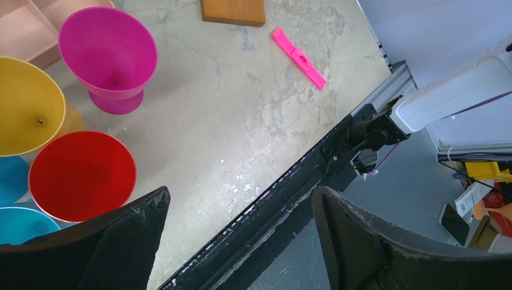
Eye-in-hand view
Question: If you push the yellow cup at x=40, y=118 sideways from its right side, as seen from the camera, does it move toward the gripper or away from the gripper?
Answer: away from the gripper

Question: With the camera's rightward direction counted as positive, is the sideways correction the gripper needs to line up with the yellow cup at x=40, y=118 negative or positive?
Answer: negative

